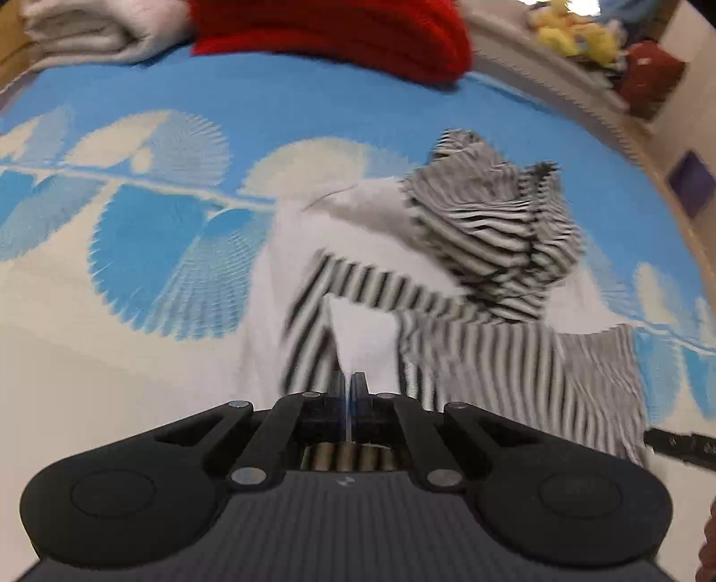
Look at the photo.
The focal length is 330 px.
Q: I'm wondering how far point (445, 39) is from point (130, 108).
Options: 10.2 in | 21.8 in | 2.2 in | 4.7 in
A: 21.8 in
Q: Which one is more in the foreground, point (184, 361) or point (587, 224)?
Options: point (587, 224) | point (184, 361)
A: point (184, 361)
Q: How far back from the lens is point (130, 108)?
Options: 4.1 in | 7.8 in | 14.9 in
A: 14.9 in
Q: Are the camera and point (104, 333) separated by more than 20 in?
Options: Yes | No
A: No
